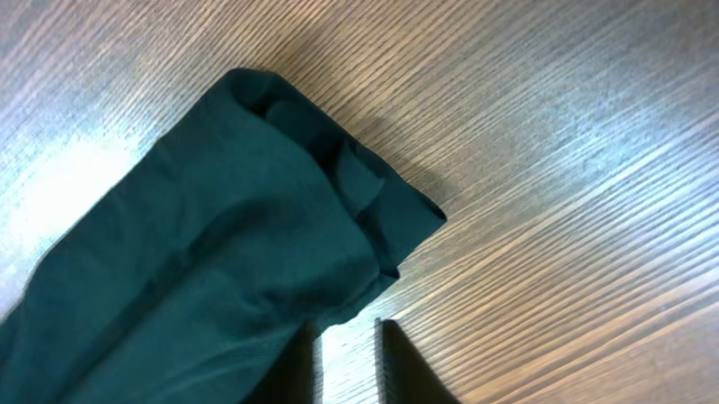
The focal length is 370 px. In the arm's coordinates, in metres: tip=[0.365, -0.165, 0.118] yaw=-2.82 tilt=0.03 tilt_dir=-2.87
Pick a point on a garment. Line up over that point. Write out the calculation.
Garment: pixel (253, 231)
Spot straight below the gripper: (350, 175)
Error right in the picture ≈ -0.057 m
Error up in the picture ≈ -0.035 m
Picture right, in the arm's axes = (cos(yaw), sin(yaw)) = (cos(-2.82), sin(-2.82)) = (-0.949, -0.316)
Picture up, in the arm's axes = (-sin(yaw), cos(yaw)) = (0.316, -0.949)
Move = error right · picture right + error up · picture up = -0.057 · (-0.949, -0.316) + (-0.035) · (0.316, -0.949) = (0.043, 0.051) m
New position = tip + move = (0.365, -0.165) + (0.043, 0.051) = (0.408, -0.114) m
Distance to move = √(0.043² + 0.051²) = 0.067 m
Lined up to begin with (within 0.02 m)? 0.067 ≥ 0.02, so no
